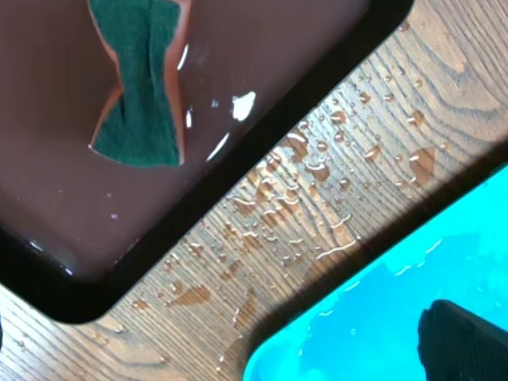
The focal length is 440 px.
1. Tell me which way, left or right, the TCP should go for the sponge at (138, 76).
From what I can see, left.
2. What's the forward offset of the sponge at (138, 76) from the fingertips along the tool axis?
The sponge at (138, 76) is 149 millimetres ahead.
